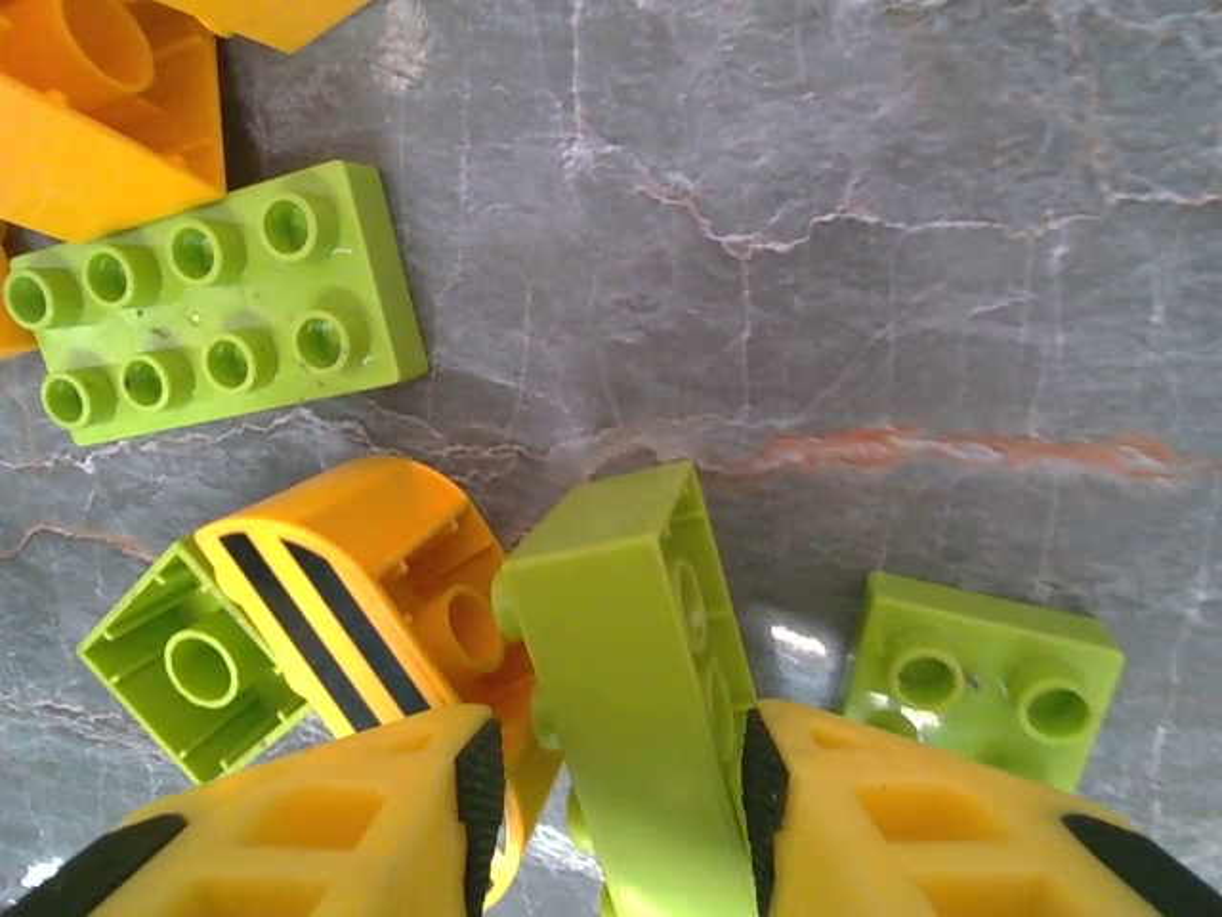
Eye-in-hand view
If the green brick located at <1003, 682> is going to bump into the green lego located at <256, 300> by moving sideways, it has to move which way in the picture, left or right?
Answer:
left
After turning this image 90 degrees to the left, is the green lego located at <256, 300> in the top or bottom half?
Answer:
bottom
Would cropping away the right half of this picture keep the green brick located at <1003, 682> in view?
Answer:
no
